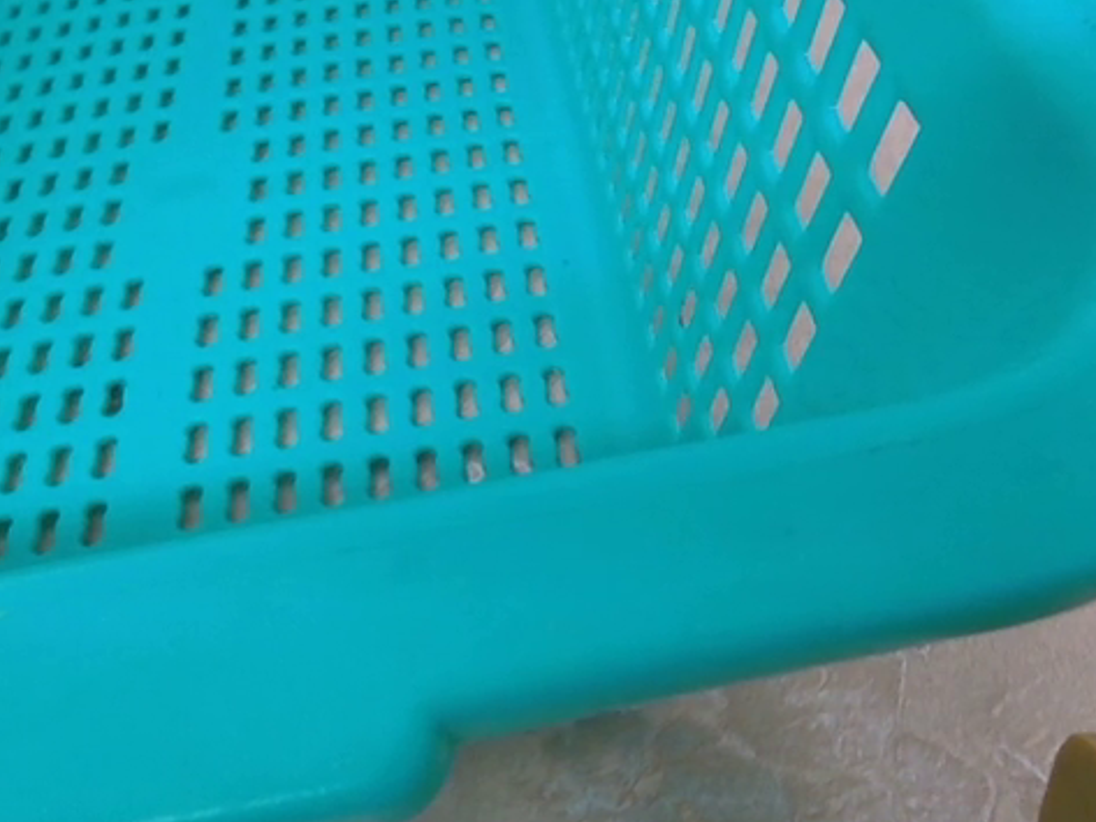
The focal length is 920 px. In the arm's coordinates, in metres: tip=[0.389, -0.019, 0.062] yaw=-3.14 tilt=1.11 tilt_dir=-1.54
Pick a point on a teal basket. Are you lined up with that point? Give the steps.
Teal basket: pixel (411, 327)
Going straight down, the gripper lands at: (585, 777)
Gap right in the picture ≈ -0.040 m
Gap up in the picture ≈ 0.106 m
Picture right, in the arm's axes = (cos(yaw), sin(yaw)) = (cos(-3.14), sin(-3.14)) = (-1.000, -0.002)
Picture up, in the arm's axes = (-sin(yaw), cos(yaw)) = (0.002, -1.000)
Move = gap right × picture right + gap up × picture up = -0.040 × (-1.000, -0.002) + 0.106 × (0.002, -1.000) = (0.040, -0.106) m
New position = tip + move = (0.389, -0.019) + (0.040, -0.106) = (0.429, -0.125) m
Length of the move = √(0.040² + (-0.106)²) = 0.113 m
Lined up (within 0.02 m)? 0.113 ≥ 0.02, so no
